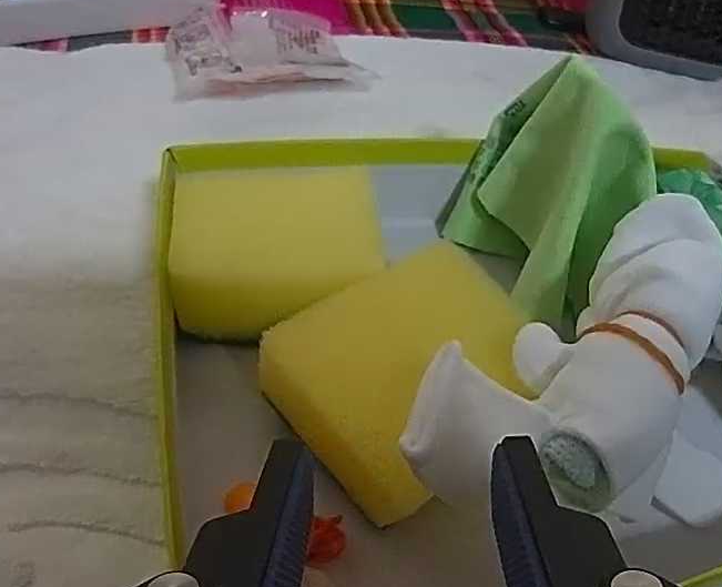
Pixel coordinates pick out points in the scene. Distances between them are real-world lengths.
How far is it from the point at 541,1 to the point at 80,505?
17.22 inches

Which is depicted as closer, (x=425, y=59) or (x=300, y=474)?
(x=300, y=474)

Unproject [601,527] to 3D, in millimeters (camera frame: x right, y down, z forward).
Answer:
(34, 33, 88)

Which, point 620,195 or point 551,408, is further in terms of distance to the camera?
point 620,195

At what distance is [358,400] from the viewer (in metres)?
0.149

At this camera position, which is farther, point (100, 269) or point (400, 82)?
point (400, 82)

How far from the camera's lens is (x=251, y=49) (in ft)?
0.962

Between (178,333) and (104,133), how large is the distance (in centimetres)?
11.0

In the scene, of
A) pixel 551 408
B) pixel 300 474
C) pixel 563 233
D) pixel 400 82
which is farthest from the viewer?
pixel 400 82

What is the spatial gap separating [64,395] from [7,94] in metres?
0.161

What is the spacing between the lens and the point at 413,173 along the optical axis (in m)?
0.220

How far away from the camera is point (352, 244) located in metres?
0.180

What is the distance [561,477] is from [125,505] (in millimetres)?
104

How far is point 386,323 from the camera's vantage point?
0.534 ft

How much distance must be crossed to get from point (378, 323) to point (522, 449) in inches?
2.42

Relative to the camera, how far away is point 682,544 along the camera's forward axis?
0.163 m

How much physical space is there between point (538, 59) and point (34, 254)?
0.287m

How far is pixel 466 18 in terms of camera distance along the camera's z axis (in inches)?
15.85

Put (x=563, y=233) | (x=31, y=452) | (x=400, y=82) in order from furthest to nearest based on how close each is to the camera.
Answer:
(x=400, y=82) → (x=563, y=233) → (x=31, y=452)

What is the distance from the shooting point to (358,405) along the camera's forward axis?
0.148 meters

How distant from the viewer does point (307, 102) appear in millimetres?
278

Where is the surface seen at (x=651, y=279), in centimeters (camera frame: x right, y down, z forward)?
(6.8, -0.3, 15.0)

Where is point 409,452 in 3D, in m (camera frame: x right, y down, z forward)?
(0.009, 0.031, 0.131)
